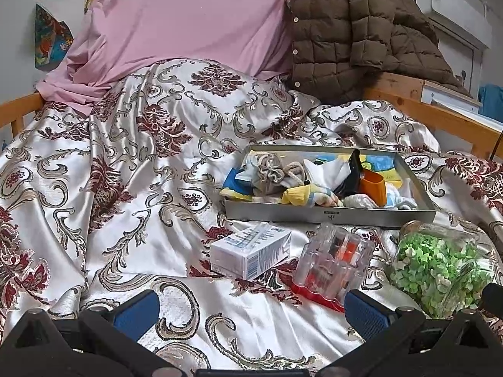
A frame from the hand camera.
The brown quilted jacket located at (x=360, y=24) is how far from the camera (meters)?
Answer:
I'd say 0.772 meters.
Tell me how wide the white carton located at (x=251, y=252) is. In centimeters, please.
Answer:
roughly 6.4 centimeters
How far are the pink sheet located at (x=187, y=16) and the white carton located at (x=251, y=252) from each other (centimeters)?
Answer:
Just about 115.3 centimeters.
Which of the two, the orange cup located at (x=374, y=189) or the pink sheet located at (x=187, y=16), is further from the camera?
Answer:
The pink sheet is further away.
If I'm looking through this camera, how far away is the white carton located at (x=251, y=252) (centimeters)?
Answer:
Close to 32.8 centimeters.
